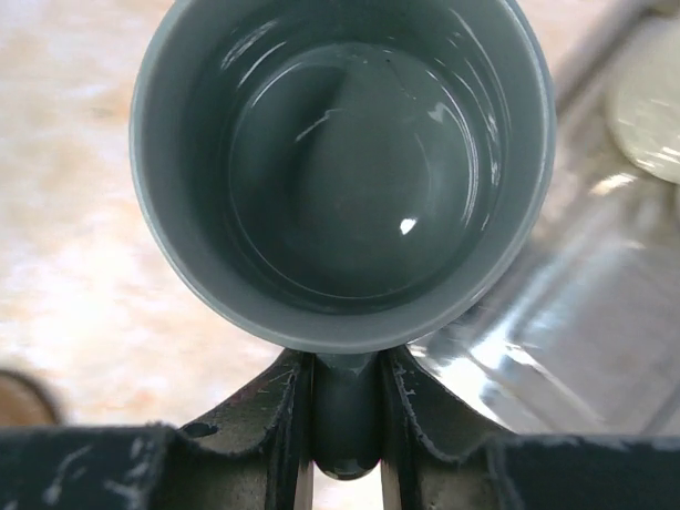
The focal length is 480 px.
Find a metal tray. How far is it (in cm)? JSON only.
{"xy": [648, 329], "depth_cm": 31.2}
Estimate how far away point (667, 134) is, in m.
0.279
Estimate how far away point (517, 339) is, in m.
0.315
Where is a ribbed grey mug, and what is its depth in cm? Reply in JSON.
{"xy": [344, 119], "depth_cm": 13.1}
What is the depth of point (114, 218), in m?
0.332
